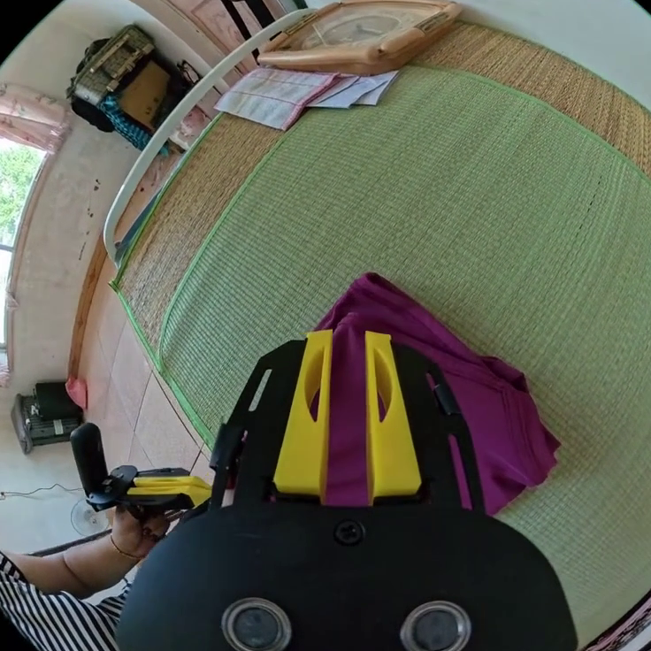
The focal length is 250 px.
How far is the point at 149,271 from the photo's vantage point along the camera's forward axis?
0.53m

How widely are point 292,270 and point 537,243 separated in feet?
1.12

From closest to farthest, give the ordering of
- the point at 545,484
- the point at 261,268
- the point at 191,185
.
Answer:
the point at 545,484 → the point at 261,268 → the point at 191,185

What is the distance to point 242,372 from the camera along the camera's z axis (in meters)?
0.38

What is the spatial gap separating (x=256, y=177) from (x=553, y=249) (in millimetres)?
500

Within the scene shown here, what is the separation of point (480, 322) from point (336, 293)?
0.618ft

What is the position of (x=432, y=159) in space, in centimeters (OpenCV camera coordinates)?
(14.8, -24.5, 29.4)

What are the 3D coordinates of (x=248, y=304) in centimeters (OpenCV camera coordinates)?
(-12.5, -3.4, 38.9)

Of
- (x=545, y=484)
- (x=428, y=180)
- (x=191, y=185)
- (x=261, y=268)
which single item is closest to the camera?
(x=545, y=484)

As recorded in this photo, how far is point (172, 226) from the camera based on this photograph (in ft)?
1.69

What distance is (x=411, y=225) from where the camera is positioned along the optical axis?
0.30 metres

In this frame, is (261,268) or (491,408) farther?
(261,268)

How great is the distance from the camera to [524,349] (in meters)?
0.23

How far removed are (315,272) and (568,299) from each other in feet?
1.12

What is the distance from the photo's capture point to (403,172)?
310mm

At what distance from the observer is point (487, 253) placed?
0.26 meters

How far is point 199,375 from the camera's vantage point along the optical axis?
16.33 inches

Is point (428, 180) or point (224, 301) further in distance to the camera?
point (224, 301)

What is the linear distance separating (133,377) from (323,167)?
218.5 centimetres

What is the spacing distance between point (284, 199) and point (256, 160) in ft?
0.50

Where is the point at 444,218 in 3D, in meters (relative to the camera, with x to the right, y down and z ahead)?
(0.152, -0.143, 0.283)

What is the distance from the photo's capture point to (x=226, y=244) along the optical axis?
1.399 ft
